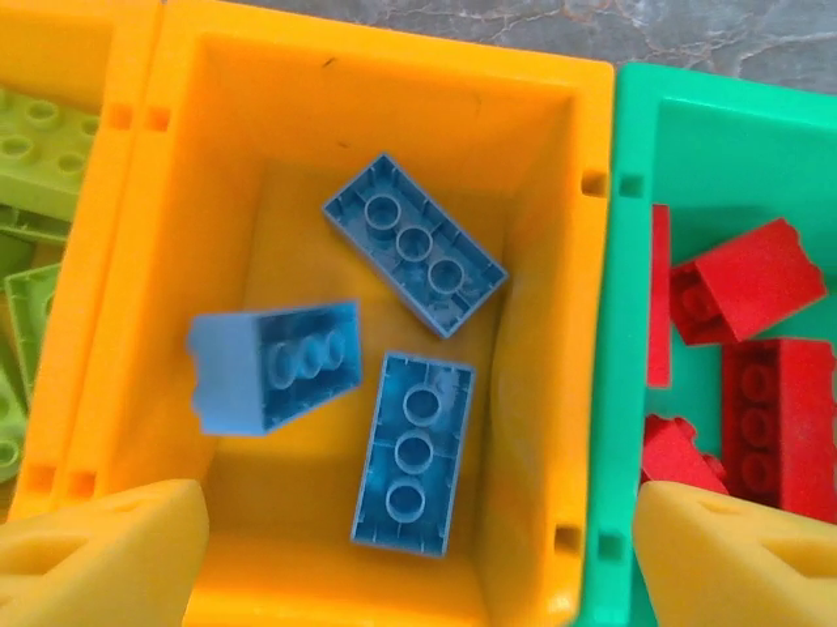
Which half of the frame is the worse place to drop a tool that must not touch the part of the green bin located at (631, 301), right or left?
=> Right
Measuring sideways from the green bin located at (631, 301), which edge of the frame, left or right, could a ruler reach in the shortest distance?
=> Right
Does the part of the orange bin located at (549, 327) lie within pixel columns 0 to width / 2?
=> No
A person stands in front of the camera, facing it. Which of their hands, right or left, is farther from the orange bin located at (549, 327)?
=> Right
